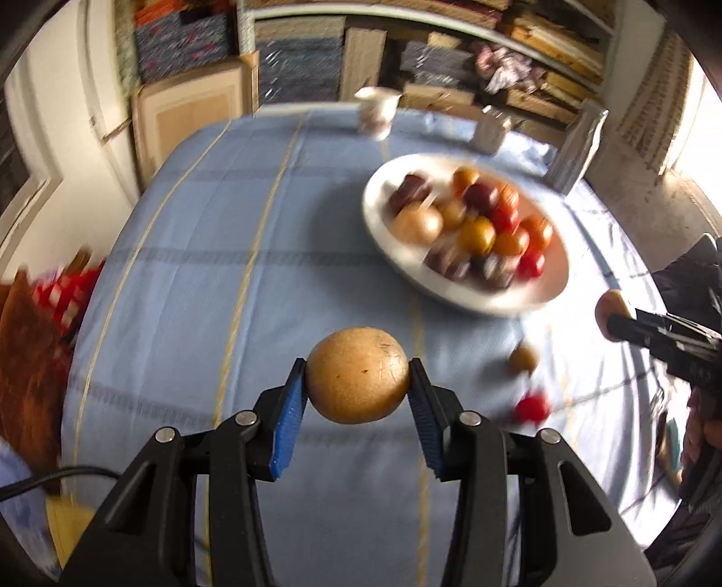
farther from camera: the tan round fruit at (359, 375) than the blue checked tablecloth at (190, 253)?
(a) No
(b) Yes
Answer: a
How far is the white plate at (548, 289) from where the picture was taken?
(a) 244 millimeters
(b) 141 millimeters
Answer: a
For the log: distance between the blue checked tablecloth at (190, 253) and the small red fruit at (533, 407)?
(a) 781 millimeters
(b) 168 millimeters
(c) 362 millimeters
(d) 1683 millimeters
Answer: c
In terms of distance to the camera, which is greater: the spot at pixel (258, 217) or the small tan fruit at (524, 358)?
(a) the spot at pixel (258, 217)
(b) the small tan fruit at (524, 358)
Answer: a
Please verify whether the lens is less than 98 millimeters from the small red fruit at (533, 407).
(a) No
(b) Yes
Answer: a
